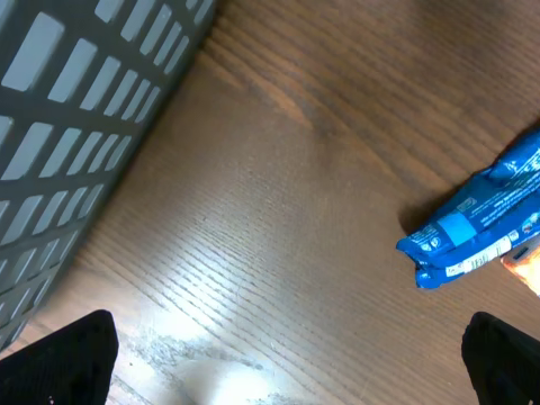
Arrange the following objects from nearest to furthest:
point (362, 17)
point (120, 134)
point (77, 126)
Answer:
point (77, 126)
point (120, 134)
point (362, 17)

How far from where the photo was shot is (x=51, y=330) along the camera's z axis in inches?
12.01

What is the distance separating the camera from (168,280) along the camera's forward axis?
295mm

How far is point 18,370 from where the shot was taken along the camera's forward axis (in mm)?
69

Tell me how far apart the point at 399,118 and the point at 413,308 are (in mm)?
149

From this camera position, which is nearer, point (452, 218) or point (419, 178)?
point (452, 218)

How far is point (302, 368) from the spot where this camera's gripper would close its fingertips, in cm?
22.2

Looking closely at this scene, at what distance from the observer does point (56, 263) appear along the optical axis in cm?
25.5

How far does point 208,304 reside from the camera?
0.294 m

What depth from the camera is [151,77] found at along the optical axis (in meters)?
0.214

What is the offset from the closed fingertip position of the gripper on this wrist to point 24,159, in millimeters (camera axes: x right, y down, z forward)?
(-100, -51, 52)

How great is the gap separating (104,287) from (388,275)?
8.95 inches

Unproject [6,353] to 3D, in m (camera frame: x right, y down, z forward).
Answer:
(-0.210, 0.121, 0.298)

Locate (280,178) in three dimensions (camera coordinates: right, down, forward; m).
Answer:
(0.009, -0.019, 0.283)

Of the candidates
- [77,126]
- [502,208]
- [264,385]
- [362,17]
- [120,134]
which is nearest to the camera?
[77,126]

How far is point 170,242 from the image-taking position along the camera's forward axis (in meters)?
0.293

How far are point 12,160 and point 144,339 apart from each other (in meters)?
0.203

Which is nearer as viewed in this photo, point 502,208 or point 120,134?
point 120,134

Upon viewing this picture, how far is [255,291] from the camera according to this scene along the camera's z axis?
0.290 metres

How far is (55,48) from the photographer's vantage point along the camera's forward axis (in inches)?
5.02

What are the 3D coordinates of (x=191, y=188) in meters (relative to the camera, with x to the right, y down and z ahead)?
(-0.061, -0.011, 0.289)

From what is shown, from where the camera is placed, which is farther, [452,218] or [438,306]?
[438,306]

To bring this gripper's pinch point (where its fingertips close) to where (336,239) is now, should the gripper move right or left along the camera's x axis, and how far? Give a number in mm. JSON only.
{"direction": "right", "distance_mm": 49}

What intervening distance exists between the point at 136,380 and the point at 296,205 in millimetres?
195

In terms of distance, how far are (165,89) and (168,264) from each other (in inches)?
5.28

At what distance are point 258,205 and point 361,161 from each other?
0.087 meters

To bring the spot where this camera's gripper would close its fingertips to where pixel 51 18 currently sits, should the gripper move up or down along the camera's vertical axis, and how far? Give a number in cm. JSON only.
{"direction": "up", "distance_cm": 9.2}
